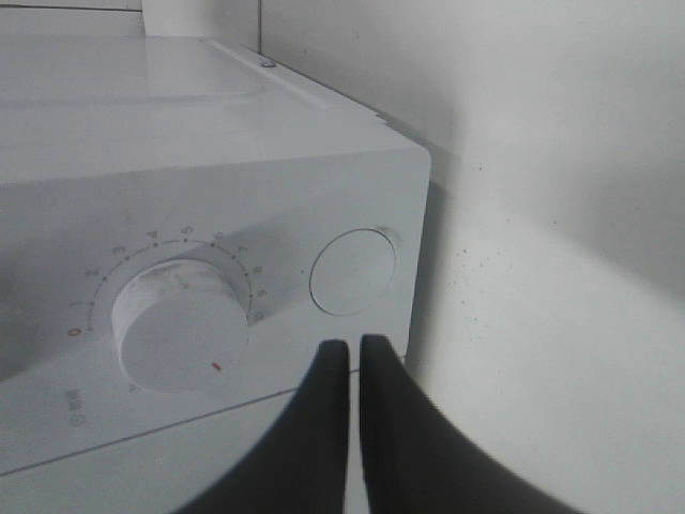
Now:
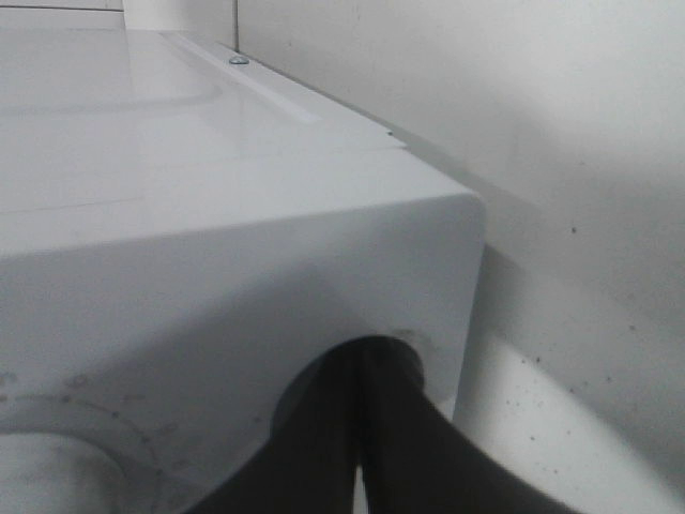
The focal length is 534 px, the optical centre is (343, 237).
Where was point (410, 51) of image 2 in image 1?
[391, 61]
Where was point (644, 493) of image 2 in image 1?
[514, 309]
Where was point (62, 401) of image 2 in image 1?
[210, 245]
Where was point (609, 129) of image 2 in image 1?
[497, 110]
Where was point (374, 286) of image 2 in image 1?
[366, 198]
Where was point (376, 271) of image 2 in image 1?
[367, 189]
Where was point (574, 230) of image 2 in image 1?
[480, 169]
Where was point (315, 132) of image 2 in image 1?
[329, 114]
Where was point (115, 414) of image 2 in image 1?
[233, 257]
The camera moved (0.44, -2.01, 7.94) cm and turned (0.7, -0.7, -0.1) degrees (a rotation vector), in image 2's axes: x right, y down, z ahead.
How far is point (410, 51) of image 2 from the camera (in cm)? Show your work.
Match in image 1: (391, 61)
Lens distortion: small
With the camera's turn undone = (391, 61) rotated by (-0.7, 0.7, 0.1) degrees = (398, 68)
Shift in y = 68 − 51 = 17 px
Pixels from centre = 68 − 237 = -169 px
Depth = (focal length × move down − pixels from centre × move ahead) ÷ shift = (534 × (-2.01) − (-169) × 7.94) ÷ 17 = (-1073.34 − (-1341.86)) ÷ 17 = 268.52 ÷ 17 = 15.8 cm
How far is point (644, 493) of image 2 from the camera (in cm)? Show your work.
Match in image 1: (514, 309)
Lens distortion: small
With the camera's turn undone = (514, 309) rotated by (-0.7, 0.7, 0.1) degrees = (521, 316)
Shift in y = 316 − 493 = -177 px
Pixels from centre = 316 − 237 = 79 px
Depth = (focal length × move down − pixels from centre × move ahead) ÷ shift = (534 × (-2.01) − 79 × 7.94) ÷ (-177) = (-1073.34 − 627.26) ÷ (-177) = -1700.6 ÷ (-177) = 9.6 cm
